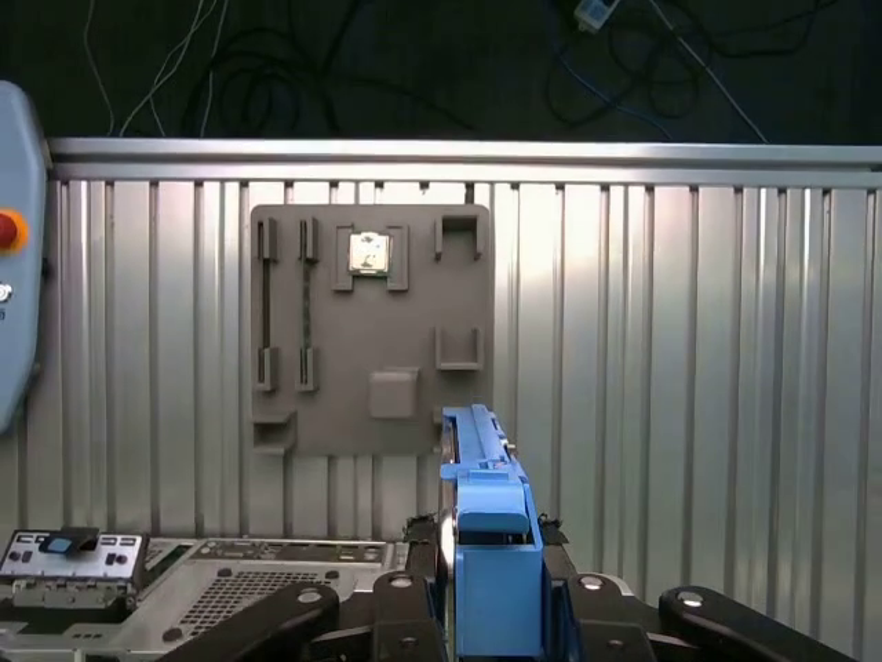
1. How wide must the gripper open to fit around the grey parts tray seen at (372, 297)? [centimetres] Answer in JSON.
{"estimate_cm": 20.6}
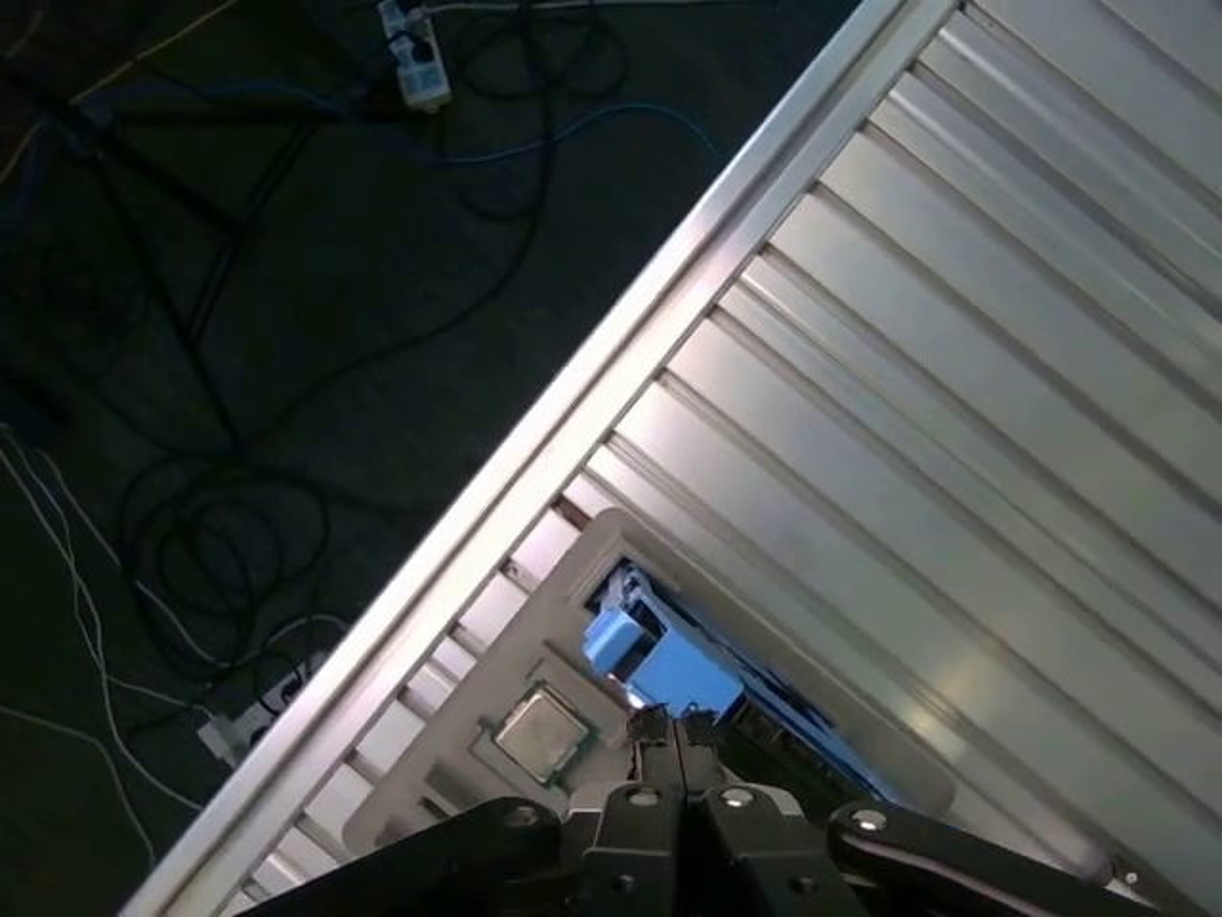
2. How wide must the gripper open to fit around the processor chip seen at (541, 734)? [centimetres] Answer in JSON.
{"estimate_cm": 3.4}
